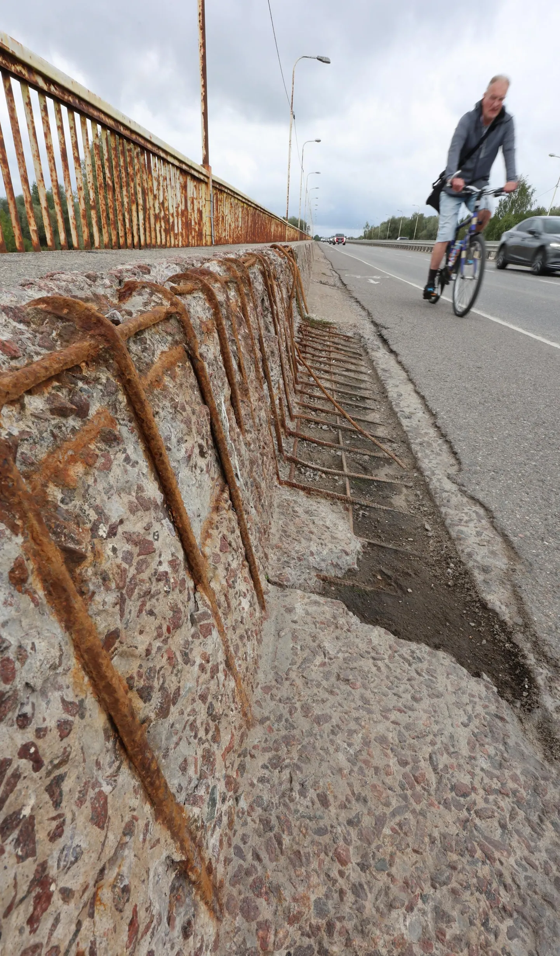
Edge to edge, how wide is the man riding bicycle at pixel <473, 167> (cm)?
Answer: Best guess: 50.5 centimetres.
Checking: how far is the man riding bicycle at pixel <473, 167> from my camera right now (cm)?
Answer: I'd say 398.0 centimetres.
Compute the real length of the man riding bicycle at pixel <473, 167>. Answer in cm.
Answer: 165.0 centimetres end to end.
